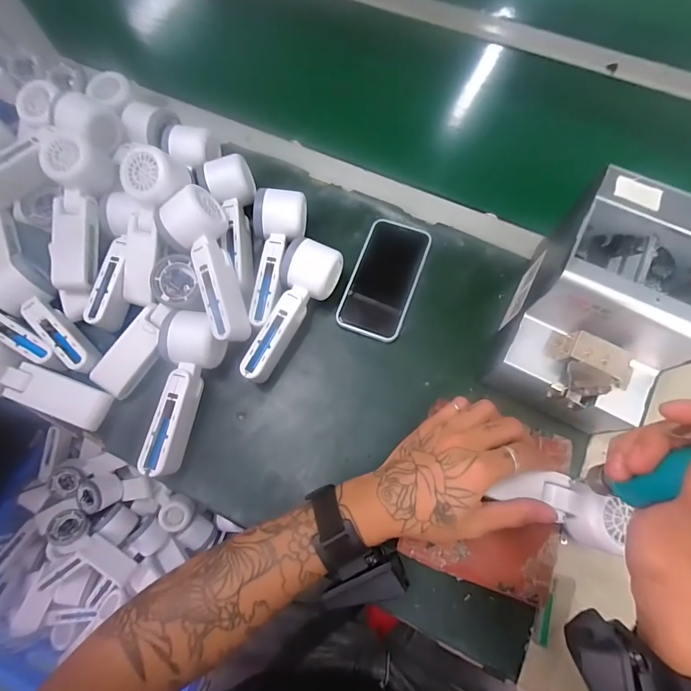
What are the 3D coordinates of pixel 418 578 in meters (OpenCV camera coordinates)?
(0.067, 0.216, 0.359)

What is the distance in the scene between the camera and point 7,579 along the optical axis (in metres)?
0.664

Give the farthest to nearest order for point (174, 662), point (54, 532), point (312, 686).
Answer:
point (54, 532), point (312, 686), point (174, 662)

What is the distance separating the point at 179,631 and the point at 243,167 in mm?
450

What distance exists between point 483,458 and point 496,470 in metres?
0.015

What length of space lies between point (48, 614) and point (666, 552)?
2.803 feet

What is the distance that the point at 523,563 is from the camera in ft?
1.087

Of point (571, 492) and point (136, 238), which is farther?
point (136, 238)

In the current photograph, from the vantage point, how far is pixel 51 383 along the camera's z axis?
393 millimetres

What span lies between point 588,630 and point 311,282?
35.5 centimetres

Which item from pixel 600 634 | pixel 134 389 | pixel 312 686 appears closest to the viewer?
pixel 600 634

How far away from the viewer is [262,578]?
0.996ft

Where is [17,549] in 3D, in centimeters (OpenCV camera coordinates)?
(-57.3, 35.7, 67.8)

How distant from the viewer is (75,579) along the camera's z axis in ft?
2.082

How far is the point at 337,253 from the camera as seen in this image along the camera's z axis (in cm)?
42.1

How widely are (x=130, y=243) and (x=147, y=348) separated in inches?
4.56

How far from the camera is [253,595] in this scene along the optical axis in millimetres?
300

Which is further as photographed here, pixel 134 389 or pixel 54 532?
pixel 54 532

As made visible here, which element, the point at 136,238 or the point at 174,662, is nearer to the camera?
the point at 174,662

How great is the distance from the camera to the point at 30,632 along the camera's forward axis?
634 millimetres

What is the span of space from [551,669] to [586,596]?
6.8cm

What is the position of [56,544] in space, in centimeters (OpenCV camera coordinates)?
(-45.1, 31.2, 60.7)

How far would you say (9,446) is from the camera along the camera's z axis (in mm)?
671
